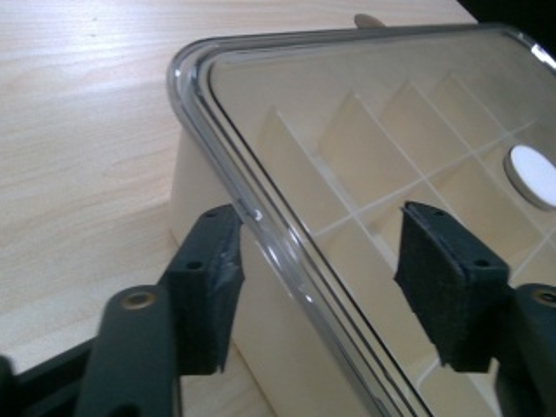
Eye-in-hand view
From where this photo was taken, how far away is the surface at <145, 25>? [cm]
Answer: 25.1 cm from the camera.
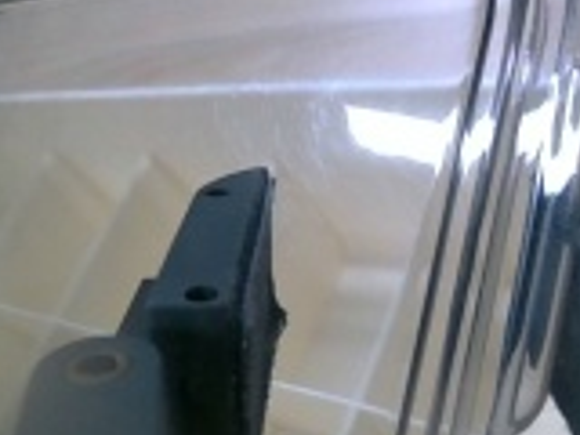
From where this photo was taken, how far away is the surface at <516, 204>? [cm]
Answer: 8.8 cm from the camera.
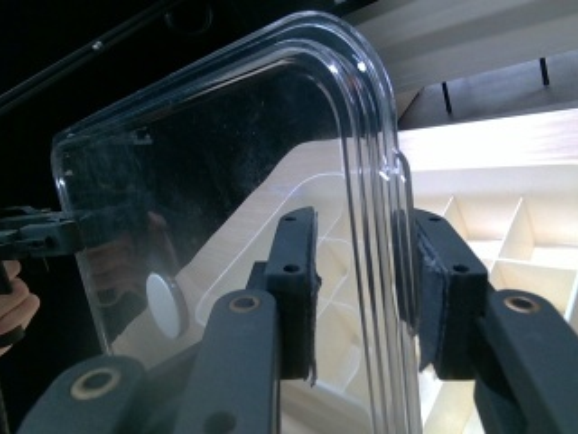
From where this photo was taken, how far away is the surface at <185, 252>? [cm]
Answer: 23.6 cm from the camera.
